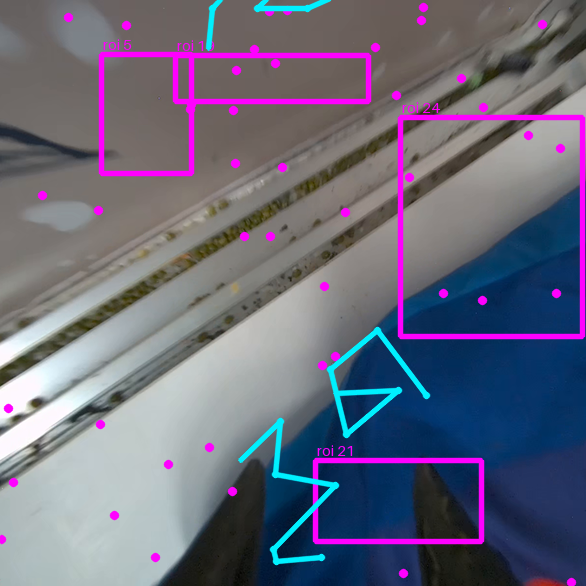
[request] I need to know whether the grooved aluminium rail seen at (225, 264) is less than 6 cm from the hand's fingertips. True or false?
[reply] False
